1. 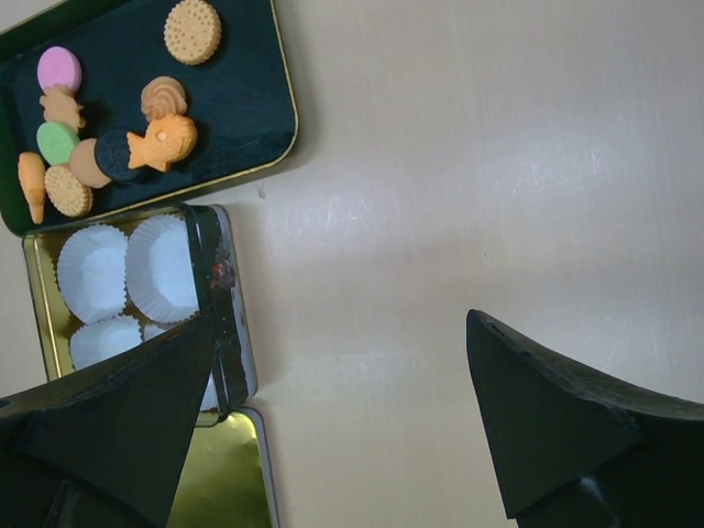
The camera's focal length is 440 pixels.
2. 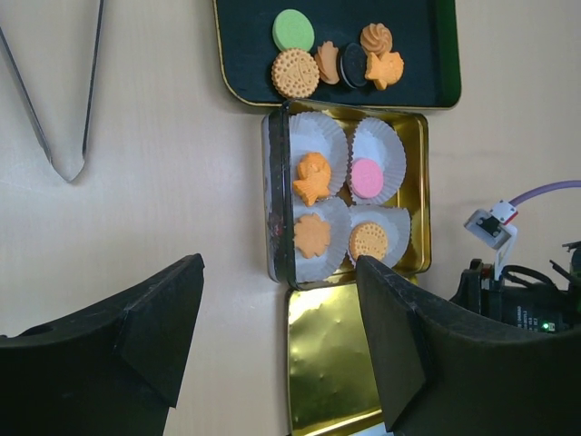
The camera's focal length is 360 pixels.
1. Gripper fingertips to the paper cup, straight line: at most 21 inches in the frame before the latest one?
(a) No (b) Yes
(b)
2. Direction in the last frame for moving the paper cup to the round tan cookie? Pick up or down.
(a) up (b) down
(b)
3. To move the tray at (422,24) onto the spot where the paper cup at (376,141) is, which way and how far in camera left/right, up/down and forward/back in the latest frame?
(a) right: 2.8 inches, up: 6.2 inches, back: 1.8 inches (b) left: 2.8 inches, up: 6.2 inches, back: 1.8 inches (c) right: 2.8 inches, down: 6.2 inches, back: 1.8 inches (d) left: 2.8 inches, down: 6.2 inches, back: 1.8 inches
(d)
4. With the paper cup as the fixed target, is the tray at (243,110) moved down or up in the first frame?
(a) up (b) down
(b)
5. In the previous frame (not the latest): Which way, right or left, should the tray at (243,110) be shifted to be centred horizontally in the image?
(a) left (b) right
(b)
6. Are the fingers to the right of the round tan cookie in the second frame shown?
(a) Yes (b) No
(b)
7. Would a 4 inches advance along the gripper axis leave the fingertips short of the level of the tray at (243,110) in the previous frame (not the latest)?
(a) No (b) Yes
(b)
